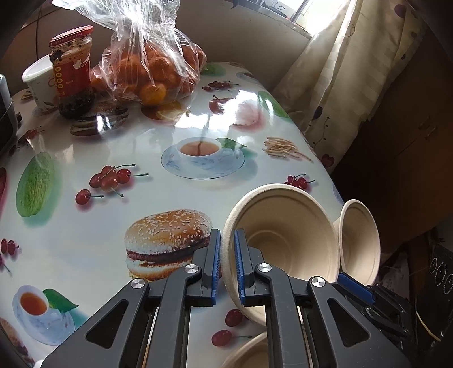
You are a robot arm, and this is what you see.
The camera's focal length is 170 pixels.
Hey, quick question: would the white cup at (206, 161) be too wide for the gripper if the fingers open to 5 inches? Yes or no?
no
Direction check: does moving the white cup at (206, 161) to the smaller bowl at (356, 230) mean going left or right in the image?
right
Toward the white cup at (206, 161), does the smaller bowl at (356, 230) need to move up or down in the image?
up
